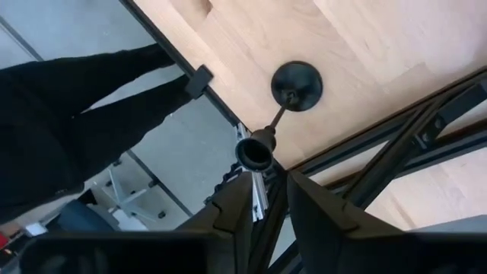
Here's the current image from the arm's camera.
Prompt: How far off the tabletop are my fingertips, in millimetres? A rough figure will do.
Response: 233

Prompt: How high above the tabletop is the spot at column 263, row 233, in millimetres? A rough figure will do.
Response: 121

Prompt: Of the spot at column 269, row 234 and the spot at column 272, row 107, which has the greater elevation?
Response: spot at column 269, row 234

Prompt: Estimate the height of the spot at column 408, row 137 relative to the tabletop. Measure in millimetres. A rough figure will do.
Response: 59

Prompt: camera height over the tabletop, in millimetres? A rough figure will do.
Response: 312

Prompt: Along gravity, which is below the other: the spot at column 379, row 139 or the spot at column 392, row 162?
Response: spot at column 379, row 139

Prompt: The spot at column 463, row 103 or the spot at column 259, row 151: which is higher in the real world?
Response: spot at column 259, row 151

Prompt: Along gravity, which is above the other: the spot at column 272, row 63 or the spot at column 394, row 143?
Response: spot at column 394, row 143

